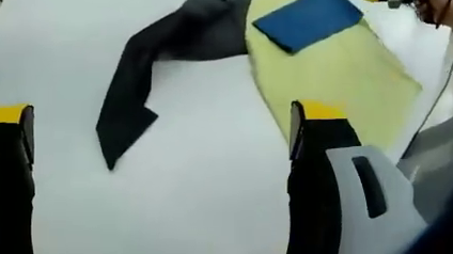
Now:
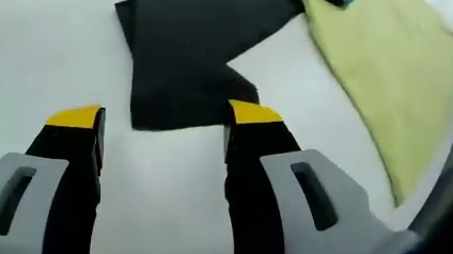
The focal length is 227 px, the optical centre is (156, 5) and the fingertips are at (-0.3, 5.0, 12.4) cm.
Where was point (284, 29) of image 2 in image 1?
[232, 66]
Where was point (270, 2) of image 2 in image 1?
[229, 44]
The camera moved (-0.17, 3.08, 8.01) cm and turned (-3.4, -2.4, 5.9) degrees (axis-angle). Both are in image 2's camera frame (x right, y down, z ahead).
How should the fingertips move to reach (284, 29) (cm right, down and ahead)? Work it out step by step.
In image 1: (232, 66)
Lens distortion: too large to triangulate
Depth by eye ≈ 19.2 cm
Right of the camera ≈ 12.2 cm
Down from the camera ≈ 2.3 cm
From the fingertips = (right, down, depth) − fingertips = (12.2, 2.3, 19.2) − (-0.3, 5.0, 12.4) = (12.5, -2.7, 6.8) cm
Is that point where the fingertips would close? no
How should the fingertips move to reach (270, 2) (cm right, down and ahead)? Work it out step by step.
In image 1: (229, 44)
Lens distortion: too large to triangulate
Depth by eye ≈ 21.7 cm
Right of the camera ≈ 12.0 cm
Down from the camera ≈ -0.3 cm
From the fingertips = (right, down, depth) − fingertips = (12.0, -0.3, 21.7) − (-0.3, 5.0, 12.4) = (12.3, -5.3, 9.3) cm
Is that point where the fingertips would close? no
